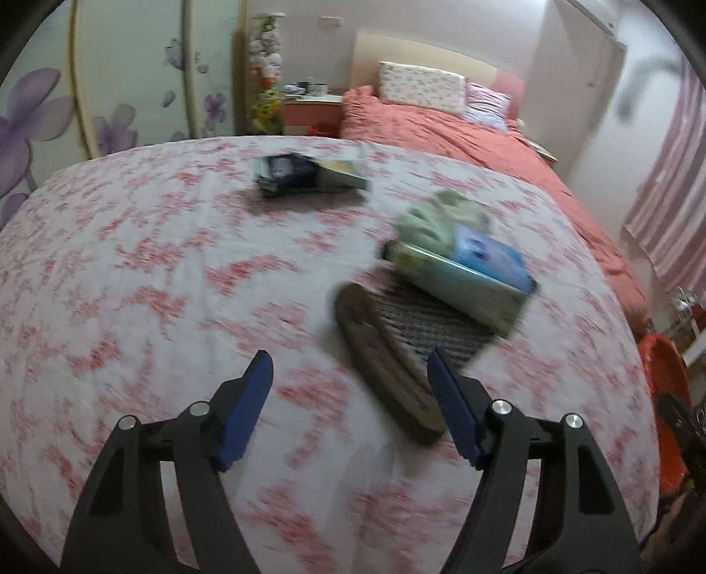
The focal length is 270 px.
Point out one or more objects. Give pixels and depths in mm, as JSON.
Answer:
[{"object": "brown banana peel", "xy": [388, 370], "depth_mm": 152}, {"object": "dark packet", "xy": [291, 172], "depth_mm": 241}, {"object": "floral tablecloth", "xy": [133, 274], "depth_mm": 175}]

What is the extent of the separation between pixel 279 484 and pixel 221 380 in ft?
0.222

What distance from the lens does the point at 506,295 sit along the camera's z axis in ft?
0.565

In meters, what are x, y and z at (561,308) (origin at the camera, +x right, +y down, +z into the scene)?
(0.208, 0.019, 0.210)

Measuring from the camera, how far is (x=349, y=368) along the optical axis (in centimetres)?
15.6

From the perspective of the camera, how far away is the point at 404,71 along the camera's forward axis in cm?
145.4

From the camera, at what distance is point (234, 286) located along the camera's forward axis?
18.2cm

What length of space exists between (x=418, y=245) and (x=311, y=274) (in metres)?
0.086

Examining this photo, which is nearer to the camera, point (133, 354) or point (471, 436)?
point (471, 436)

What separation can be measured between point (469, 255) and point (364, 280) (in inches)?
3.30

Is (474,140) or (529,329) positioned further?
(474,140)

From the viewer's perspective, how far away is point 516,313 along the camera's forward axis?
0.563 ft

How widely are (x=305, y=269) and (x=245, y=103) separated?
90.01 inches

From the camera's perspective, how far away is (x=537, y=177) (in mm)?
1167

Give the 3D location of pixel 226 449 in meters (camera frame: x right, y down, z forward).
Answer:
(-0.032, 0.041, 0.056)

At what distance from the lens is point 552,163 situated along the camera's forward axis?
1.792 m

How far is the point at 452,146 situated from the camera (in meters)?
1.179
